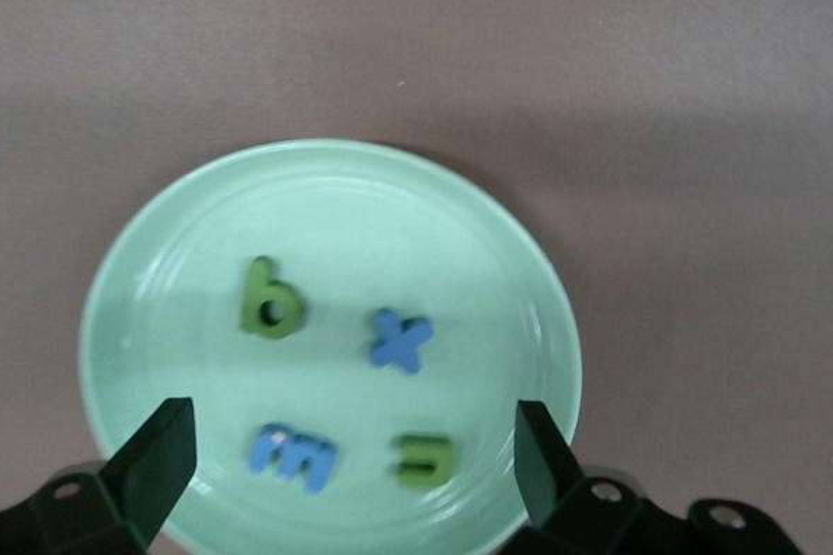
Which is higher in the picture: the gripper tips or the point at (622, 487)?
the gripper tips
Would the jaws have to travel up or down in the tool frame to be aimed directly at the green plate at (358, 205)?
up
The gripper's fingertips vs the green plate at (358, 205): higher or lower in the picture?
lower
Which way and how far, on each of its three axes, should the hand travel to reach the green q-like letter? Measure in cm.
3.8 cm left, 2.6 cm up and 6.4 cm forward
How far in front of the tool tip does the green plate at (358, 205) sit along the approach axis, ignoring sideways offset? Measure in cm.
6.2 cm
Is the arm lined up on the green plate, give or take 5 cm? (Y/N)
N
